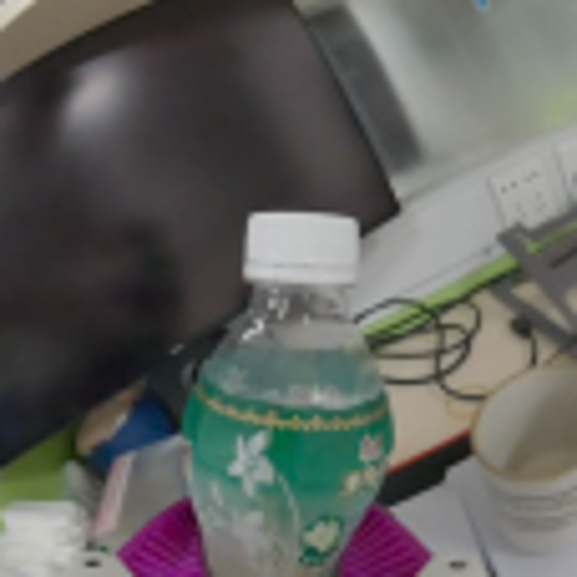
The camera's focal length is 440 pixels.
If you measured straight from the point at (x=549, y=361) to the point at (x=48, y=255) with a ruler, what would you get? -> Just about 46.9cm.
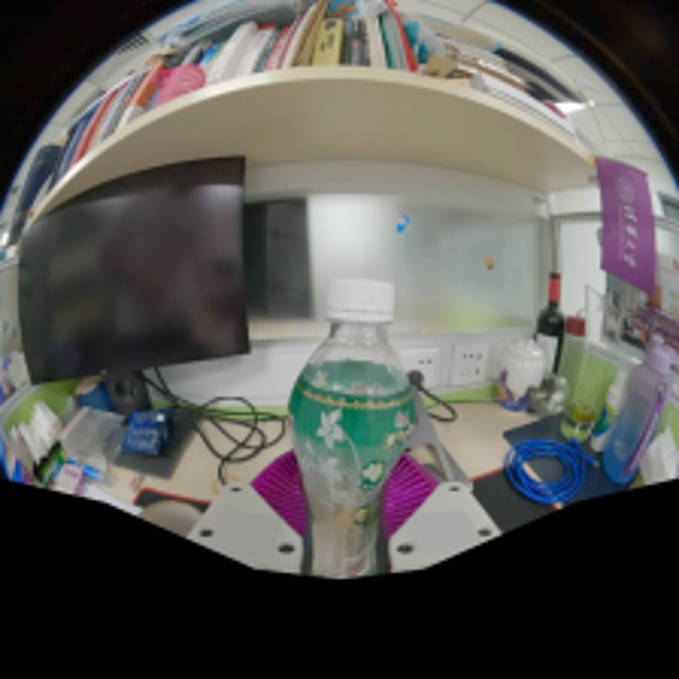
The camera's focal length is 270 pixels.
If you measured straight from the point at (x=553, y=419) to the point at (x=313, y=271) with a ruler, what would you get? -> Just about 55.3cm.
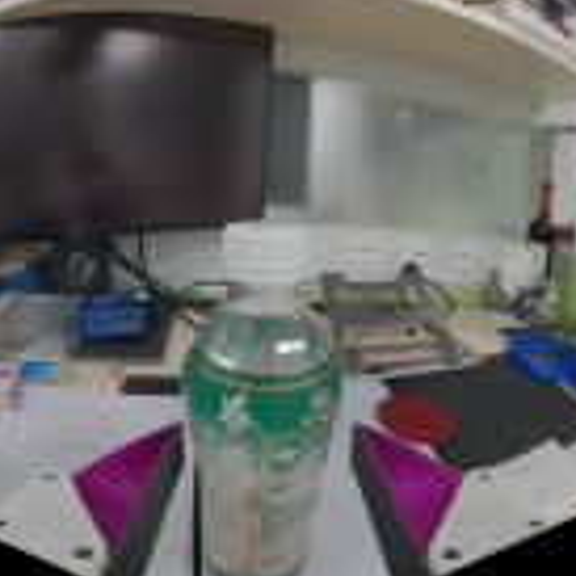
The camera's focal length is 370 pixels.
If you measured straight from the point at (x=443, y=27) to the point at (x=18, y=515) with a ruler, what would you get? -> Just about 59.1cm.
